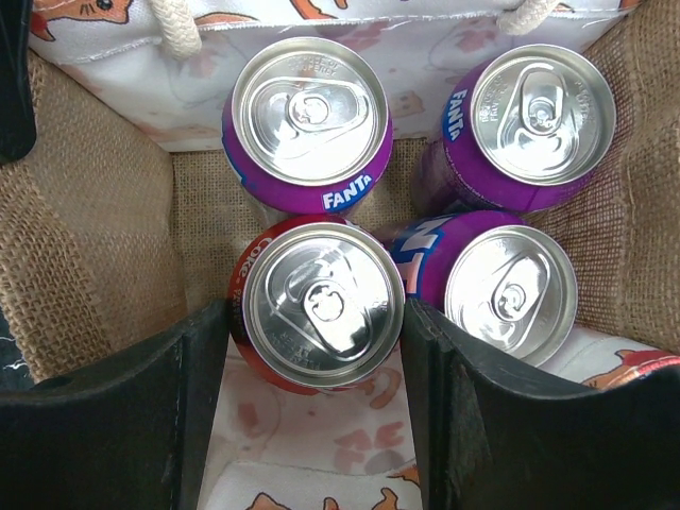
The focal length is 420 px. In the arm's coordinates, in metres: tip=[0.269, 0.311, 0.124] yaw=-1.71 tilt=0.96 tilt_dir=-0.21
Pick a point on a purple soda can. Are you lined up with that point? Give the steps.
Purple soda can: pixel (308, 122)
Where the gripper would land if lowered vertically: (318, 306)
Error right in the image ≈ -0.004 m
Error up in the image ≈ 0.063 m
Image right, in the arm's axes = (cos(yaw), sin(yaw)) = (cos(-1.71), sin(-1.71)) = (-0.139, -0.990)
Image up, in the arm's axes = (-sin(yaw), cos(yaw)) = (0.990, -0.139)
Move = error right · image right + error up · image up = -0.004 · (-0.139, -0.990) + 0.063 · (0.990, -0.139) = (0.063, -0.005) m
Target = tip + move = (0.269, 0.311) + (0.063, -0.005) = (0.332, 0.306) m
Distance to move = √(0.063² + (-0.005)²) = 0.063 m
Lined up (within 0.02 m)? 0.063 ≥ 0.02, so no
